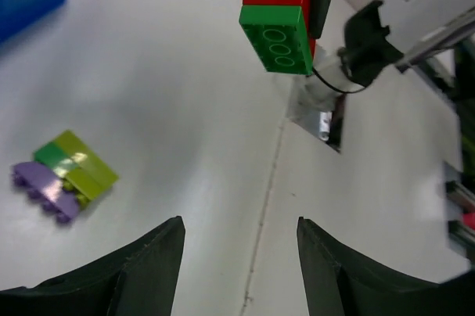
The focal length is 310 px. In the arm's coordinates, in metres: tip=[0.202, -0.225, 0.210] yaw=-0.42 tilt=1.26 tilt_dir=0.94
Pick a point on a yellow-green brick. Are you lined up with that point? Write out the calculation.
Yellow-green brick: pixel (68, 142)
Going straight down, the gripper lands at: (137, 262)
Offset right in the image ≈ -0.080 m
Offset up in the image ≈ 0.101 m
Image right, in the arm's axes = (cos(yaw), sin(yaw)) = (cos(-0.42), sin(-0.42)) = (0.913, -0.408)
Image up, in the arm's axes = (-sin(yaw), cos(yaw)) = (0.408, 0.913)
Move = offset right · image right + offset up · image up = -0.080 · (0.913, -0.408) + 0.101 · (0.408, 0.913) = (-0.032, 0.125) m
Target = tip + move = (0.202, -0.225) + (-0.032, 0.125) = (0.170, -0.100) m
Length of the move = √((-0.032)² + 0.125²) = 0.129 m
Lined up (within 0.02 m)? 0.129 ≥ 0.02, so no
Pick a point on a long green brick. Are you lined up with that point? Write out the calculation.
Long green brick: pixel (275, 29)
Going straight down, the gripper lands at: (137, 262)
Offset right in the image ≈ 0.003 m
Offset up in the image ≈ 0.098 m
Image right, in the arm's axes = (cos(yaw), sin(yaw)) = (cos(-0.42), sin(-0.42)) = (0.913, -0.408)
Image up, in the arm's axes = (-sin(yaw), cos(yaw)) = (0.408, 0.913)
Move = offset right · image right + offset up · image up = 0.003 · (0.913, -0.408) + 0.098 · (0.408, 0.913) = (0.043, 0.088) m
Target = tip + move = (0.202, -0.225) + (0.043, 0.088) = (0.245, -0.137) m
Length of the move = √(0.043² + 0.088²) = 0.098 m
Lined up (within 0.02 m)? 0.098 ≥ 0.02, so no
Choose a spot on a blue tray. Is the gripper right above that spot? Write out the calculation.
Blue tray: pixel (18, 13)
Going straight down, the gripper lands at: (137, 262)
Offset right in the image ≈ -0.139 m
Offset up in the image ≈ 0.221 m
Image right, in the arm's axes = (cos(yaw), sin(yaw)) = (cos(-0.42), sin(-0.42)) = (0.913, -0.408)
Image up, in the arm's axes = (-sin(yaw), cos(yaw)) = (0.408, 0.913)
Move = offset right · image right + offset up · image up = -0.139 · (0.913, -0.408) + 0.221 · (0.408, 0.913) = (-0.037, 0.258) m
Target = tip + move = (0.202, -0.225) + (-0.037, 0.258) = (0.165, 0.033) m
Length of the move = √((-0.037)² + 0.258²) = 0.261 m
Lined up (within 0.02 m)? 0.261 ≥ 0.02, so no
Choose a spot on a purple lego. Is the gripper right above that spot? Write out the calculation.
Purple lego: pixel (42, 184)
Going straight down, the gripper lands at: (137, 262)
Offset right in the image ≈ -0.093 m
Offset up in the image ≈ 0.058 m
Image right, in the arm's axes = (cos(yaw), sin(yaw)) = (cos(-0.42), sin(-0.42)) = (0.913, -0.408)
Image up, in the arm's axes = (-sin(yaw), cos(yaw)) = (0.408, 0.913)
Move = offset right · image right + offset up · image up = -0.093 · (0.913, -0.408) + 0.058 · (0.408, 0.913) = (-0.061, 0.091) m
Target = tip + move = (0.202, -0.225) + (-0.061, 0.091) = (0.141, -0.134) m
Length of the move = √((-0.061)² + 0.091²) = 0.110 m
Lined up (within 0.02 m)? 0.110 ≥ 0.02, so no
